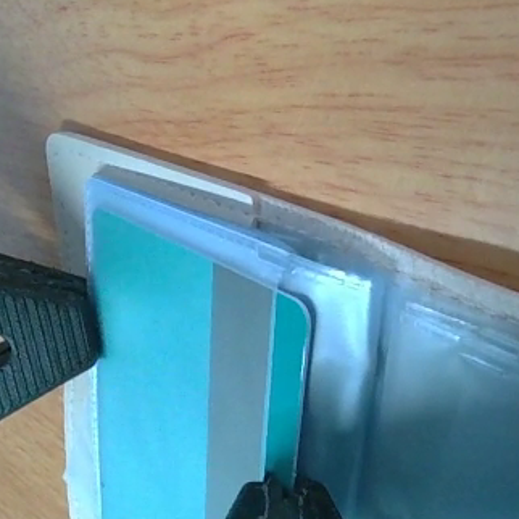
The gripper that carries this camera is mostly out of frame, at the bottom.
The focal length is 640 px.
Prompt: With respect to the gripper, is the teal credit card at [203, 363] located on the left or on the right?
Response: Confirmed: left.

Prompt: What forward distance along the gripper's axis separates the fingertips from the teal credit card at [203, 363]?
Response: The teal credit card at [203, 363]: 1.2 centimeters.

